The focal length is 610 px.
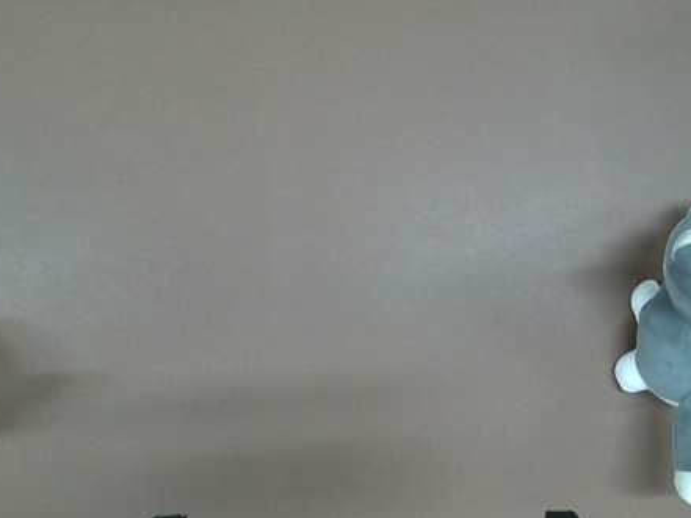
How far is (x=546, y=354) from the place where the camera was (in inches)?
22.95

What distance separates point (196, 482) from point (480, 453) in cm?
28.8

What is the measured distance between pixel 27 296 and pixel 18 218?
80 millimetres

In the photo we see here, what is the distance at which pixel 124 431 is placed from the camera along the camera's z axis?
2.053 feet

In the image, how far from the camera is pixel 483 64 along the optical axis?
23.85 inches

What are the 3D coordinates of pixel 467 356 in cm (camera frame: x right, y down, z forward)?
(12.2, 9.7, 59.2)

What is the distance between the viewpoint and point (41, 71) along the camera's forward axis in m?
0.657

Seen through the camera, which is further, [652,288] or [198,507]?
[198,507]

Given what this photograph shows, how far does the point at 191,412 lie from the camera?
2.031 ft

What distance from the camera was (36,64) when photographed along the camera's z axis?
0.658 meters

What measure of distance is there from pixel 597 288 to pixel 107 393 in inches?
19.86

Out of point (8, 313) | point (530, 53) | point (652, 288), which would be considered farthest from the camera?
point (8, 313)

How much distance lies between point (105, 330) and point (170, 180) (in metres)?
0.165

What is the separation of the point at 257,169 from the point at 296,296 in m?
0.133

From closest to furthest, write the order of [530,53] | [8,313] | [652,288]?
[652,288] → [530,53] → [8,313]

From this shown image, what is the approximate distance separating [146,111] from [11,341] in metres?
0.271

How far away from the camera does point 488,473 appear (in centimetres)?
58.3

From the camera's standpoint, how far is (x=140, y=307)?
63.0 cm

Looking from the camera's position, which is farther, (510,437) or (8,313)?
(8,313)

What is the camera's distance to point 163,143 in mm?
638

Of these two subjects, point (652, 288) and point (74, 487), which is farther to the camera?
point (74, 487)

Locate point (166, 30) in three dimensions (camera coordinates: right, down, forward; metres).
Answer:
(-0.178, -0.229, 0.645)

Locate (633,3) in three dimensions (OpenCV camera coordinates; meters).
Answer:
(0.287, -0.255, 0.593)
